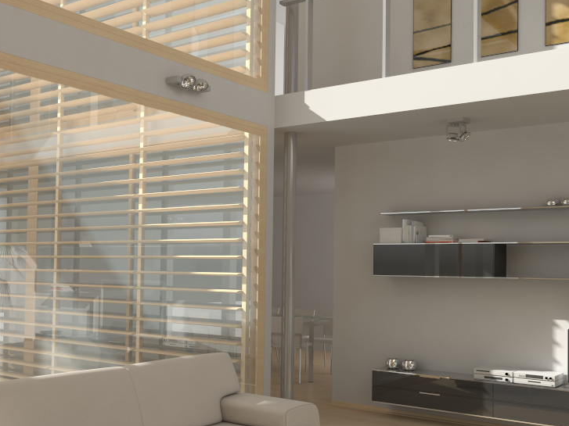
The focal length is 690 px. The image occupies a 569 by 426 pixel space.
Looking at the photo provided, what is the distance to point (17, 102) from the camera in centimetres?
439

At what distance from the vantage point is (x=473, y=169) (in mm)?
6386

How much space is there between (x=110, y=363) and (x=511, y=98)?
137 inches

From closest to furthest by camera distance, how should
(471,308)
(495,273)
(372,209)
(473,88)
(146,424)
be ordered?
(146,424) → (473,88) → (495,273) → (471,308) → (372,209)

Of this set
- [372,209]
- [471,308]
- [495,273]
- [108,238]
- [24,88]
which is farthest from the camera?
[372,209]

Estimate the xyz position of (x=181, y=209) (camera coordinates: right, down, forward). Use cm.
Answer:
(-80, -2, 546)

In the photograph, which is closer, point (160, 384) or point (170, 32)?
point (160, 384)

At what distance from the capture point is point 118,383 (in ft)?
12.6

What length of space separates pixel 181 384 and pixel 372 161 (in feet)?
11.8

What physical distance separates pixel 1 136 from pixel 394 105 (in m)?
2.98

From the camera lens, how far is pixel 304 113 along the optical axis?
6232mm

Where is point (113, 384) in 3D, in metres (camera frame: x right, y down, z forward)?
(-0.94, 0.95, 3.82)

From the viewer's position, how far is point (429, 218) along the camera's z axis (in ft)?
21.7

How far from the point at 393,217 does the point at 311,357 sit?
255 cm

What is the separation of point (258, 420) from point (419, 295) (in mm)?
2858

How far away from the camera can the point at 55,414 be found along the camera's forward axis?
348cm

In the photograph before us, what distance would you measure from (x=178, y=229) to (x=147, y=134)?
76cm

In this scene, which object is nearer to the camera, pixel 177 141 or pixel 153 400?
pixel 153 400

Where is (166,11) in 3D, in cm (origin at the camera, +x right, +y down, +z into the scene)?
(-90, -154, 542)

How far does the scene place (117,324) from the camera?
4.91m

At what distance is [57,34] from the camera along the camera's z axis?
464cm

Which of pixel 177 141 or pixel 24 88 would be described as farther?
pixel 177 141

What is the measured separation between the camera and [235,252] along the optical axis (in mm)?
5941
